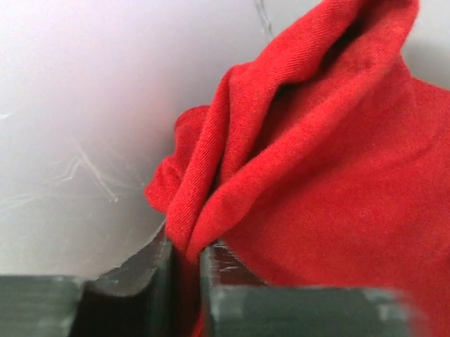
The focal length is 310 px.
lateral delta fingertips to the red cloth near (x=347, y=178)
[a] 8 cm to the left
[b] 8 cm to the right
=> b
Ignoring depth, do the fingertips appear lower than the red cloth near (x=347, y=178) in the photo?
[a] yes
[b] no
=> a
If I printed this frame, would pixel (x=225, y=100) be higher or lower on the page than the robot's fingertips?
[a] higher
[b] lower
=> a
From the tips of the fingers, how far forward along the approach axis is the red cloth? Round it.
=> 3 cm
